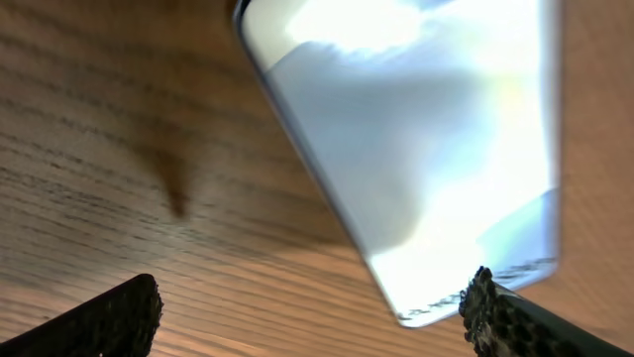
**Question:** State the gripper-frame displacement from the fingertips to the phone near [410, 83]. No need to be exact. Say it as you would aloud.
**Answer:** Right by one inch; up by two inches; forward by one inch.

